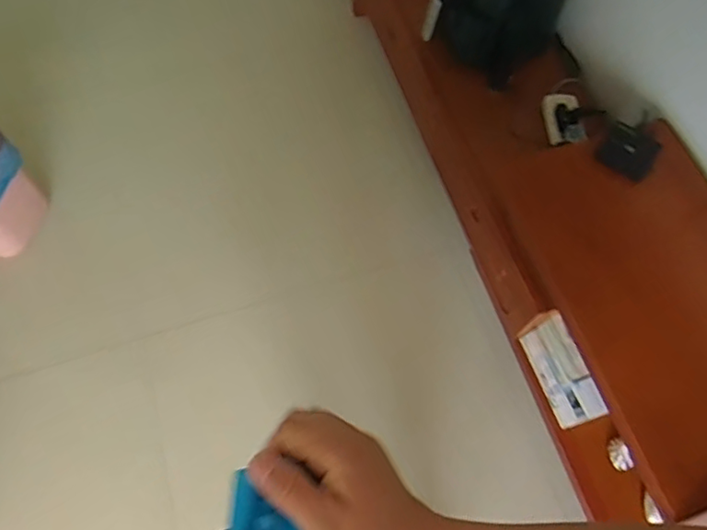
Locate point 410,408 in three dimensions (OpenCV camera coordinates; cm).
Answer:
(14.7, 36.4, 148.3)

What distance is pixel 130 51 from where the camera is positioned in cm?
200.2

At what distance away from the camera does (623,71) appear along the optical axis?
1243 mm

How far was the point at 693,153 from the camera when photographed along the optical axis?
116.9 cm

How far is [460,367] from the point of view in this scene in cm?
143.9

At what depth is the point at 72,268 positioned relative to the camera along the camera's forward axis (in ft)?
5.945

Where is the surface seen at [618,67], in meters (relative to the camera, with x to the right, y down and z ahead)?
(0.608, -0.454, 1.255)

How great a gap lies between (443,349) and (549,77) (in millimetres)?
764

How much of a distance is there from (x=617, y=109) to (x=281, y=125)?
3.486ft

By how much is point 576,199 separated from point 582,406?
44.8 centimetres

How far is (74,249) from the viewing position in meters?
1.827

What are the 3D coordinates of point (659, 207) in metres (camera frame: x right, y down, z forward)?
(0.596, -0.113, 1.081)

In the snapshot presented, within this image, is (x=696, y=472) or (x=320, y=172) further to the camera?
(x=320, y=172)

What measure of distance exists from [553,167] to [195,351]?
0.976 m

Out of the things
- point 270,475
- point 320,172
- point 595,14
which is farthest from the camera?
point 320,172

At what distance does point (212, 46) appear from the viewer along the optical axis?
2.037 m

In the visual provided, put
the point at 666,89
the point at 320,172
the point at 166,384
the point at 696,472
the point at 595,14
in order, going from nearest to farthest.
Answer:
the point at 696,472 → the point at 666,89 → the point at 595,14 → the point at 166,384 → the point at 320,172

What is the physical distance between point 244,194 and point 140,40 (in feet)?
2.238

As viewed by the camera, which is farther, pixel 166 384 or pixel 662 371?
pixel 166 384

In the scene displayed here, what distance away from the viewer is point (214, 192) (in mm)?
1992

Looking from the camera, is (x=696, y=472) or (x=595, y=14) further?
(x=595, y=14)

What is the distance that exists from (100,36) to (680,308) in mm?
2003

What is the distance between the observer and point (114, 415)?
155.5 centimetres
